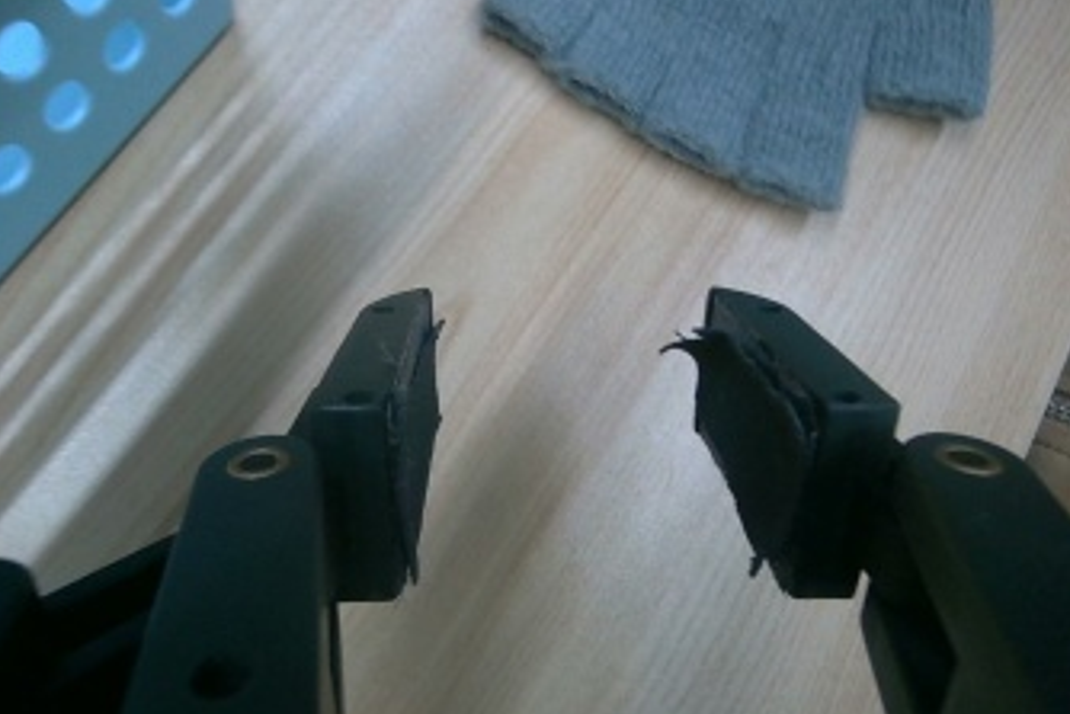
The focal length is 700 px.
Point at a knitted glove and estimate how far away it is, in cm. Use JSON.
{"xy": [735, 62], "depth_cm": 16.3}
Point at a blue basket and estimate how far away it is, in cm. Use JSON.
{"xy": [11, 72], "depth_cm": 10.7}
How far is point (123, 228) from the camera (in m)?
0.140
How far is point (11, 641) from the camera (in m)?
0.055
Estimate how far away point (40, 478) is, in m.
0.128
